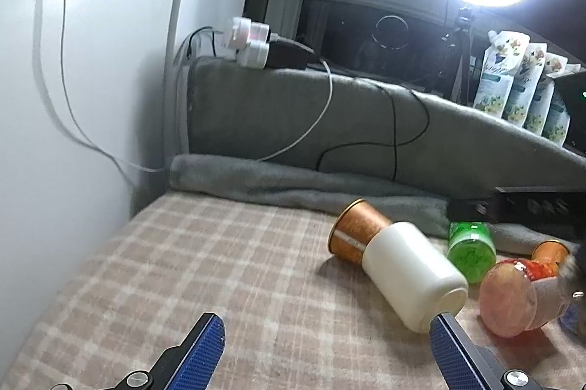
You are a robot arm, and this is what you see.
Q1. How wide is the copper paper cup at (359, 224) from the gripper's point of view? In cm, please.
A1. about 4.2cm

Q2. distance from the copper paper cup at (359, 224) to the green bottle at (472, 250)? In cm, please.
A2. about 14.8cm

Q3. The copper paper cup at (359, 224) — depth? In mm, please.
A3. about 323mm

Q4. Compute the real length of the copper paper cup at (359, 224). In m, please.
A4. about 0.067m

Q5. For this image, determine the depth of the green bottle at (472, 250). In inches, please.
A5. about 13.5in

